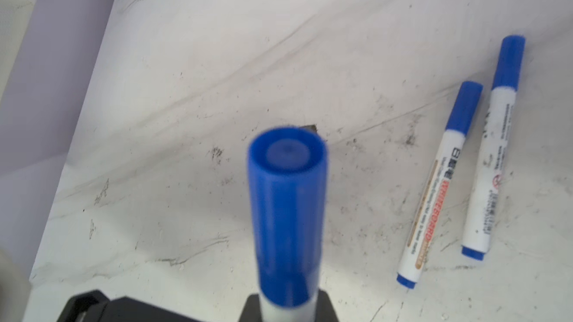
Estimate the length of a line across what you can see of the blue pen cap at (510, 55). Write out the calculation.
True size ≈ 3.3 cm
Opposite edges: (505, 86), (514, 35)
Apparent size = √((514 − 505)² + (86 − 35)²) = 52 px
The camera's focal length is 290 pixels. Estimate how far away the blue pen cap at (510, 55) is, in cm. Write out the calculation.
Distance = focal length × true size ÷ apparent size = 290 × 3.3 ÷ 52 = 18.4 cm
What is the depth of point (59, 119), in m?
0.587
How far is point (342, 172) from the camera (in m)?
0.249
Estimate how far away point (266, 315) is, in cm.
6.7
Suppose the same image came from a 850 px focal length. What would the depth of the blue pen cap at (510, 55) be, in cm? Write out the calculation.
Distance = focal length × true size ÷ apparent size = 850 × 3.3 ÷ 52 = 53.9 cm
